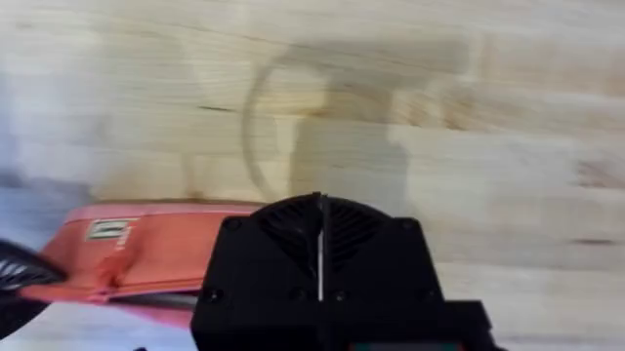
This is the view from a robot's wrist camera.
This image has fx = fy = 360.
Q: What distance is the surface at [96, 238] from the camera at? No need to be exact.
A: Roughly 11 in from the viewpoint.
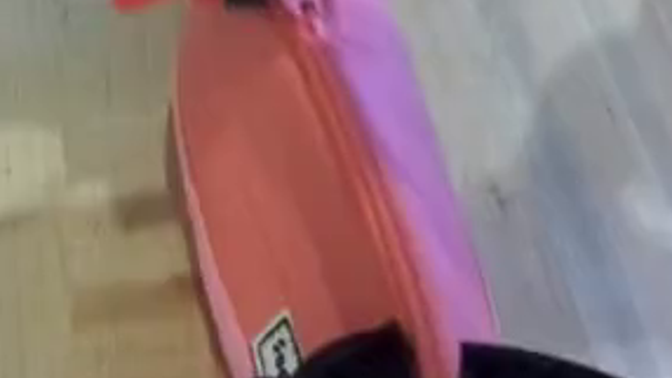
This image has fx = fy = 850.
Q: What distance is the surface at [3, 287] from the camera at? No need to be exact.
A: Roughly 11 in from the viewpoint.
